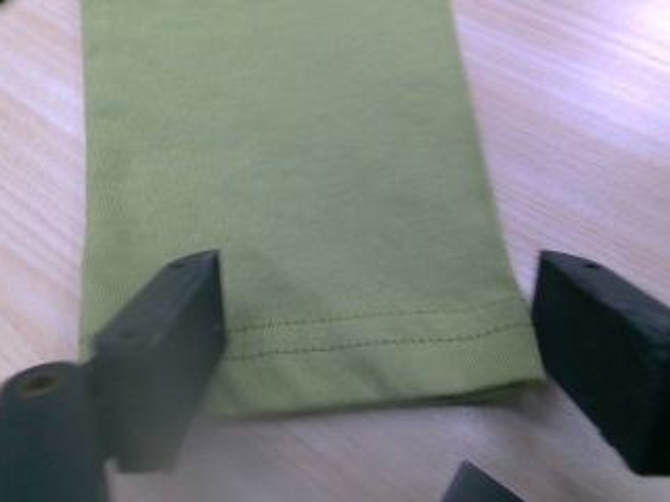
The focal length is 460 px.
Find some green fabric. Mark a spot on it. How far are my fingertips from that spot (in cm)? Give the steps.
Where the fingertips would meet: pixel (372, 276), depth: about 11.2 cm
Green fabric: pixel (283, 141), depth: about 12.9 cm
Ahead = object depth - fingertip depth = 12.9 - 11.2 = 1.7 cm
Right of the fingertips: about -2.4 cm
Down from the fingertips: about -3.8 cm
Total distance = sqrt(ahead^2 + right^2 + down^2) = sqrt(1.7^2 + (-2.4)^2 + (-3.8)^2) = 4.8 cm
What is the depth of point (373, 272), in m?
0.112
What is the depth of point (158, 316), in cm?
6.5
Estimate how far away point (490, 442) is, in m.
0.098
